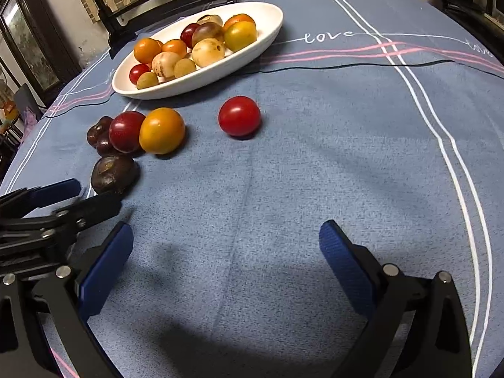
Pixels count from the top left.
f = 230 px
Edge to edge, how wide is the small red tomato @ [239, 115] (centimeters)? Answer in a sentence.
A grasp on the small red tomato @ [239, 115] requires a jaw opening of about 3.1 cm.
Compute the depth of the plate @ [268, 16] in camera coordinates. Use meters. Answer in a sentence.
The plate @ [268, 16] sits 0.268 m from the camera.
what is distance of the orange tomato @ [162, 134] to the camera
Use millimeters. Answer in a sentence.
The orange tomato @ [162, 134] has a depth from the camera of 170 mm.
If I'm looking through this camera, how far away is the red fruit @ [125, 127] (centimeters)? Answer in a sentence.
The camera is separated from the red fruit @ [125, 127] by 18.6 cm.
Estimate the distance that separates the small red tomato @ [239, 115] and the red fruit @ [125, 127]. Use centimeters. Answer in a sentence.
The real-world distance between the small red tomato @ [239, 115] and the red fruit @ [125, 127] is approximately 10.3 cm.
